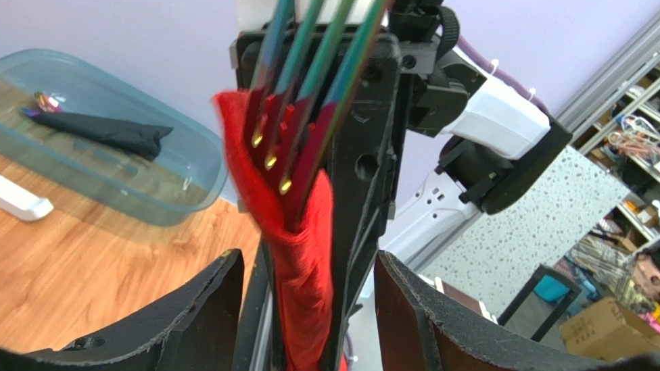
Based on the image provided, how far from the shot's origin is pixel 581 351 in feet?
10.453

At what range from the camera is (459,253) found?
272.6 centimetres

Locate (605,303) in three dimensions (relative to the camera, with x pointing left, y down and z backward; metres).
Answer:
(-2.035, 0.878, -3.278)

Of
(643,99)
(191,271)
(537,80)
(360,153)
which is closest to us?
(360,153)

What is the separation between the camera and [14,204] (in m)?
0.525

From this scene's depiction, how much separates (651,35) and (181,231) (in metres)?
0.788

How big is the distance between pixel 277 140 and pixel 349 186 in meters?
0.067

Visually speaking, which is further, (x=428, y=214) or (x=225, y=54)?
(x=225, y=54)

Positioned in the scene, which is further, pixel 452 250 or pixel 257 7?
pixel 452 250

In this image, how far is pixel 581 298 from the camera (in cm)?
363.1

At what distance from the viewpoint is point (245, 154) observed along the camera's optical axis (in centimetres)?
10.1

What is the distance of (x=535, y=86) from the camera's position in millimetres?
759

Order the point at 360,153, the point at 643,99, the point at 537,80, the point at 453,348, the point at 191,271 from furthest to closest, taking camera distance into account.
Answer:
the point at 643,99 > the point at 537,80 > the point at 191,271 > the point at 360,153 > the point at 453,348

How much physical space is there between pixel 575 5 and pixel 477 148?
0.364 metres

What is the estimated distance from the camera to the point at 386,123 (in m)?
0.164

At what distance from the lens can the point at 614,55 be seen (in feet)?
2.398

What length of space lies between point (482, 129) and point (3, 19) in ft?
2.542

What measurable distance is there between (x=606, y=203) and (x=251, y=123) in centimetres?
291.5

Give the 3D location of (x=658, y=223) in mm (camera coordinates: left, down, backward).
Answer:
(-2979, 347, -4071)

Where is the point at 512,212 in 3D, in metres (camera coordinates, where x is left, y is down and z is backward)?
(-1.051, 0.159, -2.582)

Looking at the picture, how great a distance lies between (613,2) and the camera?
2.260 feet

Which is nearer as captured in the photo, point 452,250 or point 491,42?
point 491,42
